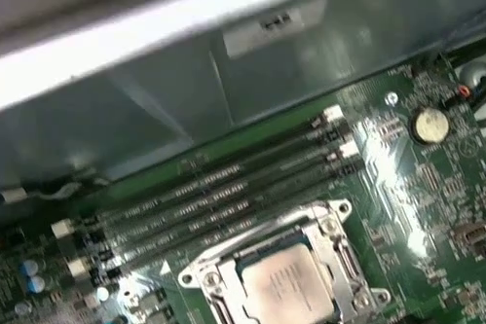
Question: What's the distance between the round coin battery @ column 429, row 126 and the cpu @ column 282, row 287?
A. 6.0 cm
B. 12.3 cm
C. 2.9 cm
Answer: B

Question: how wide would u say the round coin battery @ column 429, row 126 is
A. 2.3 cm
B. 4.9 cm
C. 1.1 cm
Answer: A

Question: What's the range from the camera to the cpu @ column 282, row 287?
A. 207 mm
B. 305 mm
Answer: A

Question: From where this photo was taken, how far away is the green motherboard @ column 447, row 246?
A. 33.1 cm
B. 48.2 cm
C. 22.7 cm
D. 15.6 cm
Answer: C

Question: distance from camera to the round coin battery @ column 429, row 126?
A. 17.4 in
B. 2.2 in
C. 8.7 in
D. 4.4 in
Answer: C

